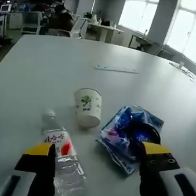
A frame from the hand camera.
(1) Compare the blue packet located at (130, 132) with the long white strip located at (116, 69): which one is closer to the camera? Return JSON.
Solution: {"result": "blue packet"}
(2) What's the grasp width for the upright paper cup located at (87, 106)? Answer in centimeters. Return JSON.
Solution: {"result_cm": 5.9}
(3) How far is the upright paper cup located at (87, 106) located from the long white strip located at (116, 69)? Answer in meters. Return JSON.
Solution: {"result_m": 0.398}
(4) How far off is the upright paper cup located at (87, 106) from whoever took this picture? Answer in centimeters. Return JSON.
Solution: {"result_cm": 26.0}
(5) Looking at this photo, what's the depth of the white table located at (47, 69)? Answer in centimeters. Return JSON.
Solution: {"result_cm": 44.5}
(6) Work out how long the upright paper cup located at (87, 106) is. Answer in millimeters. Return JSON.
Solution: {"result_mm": 95}
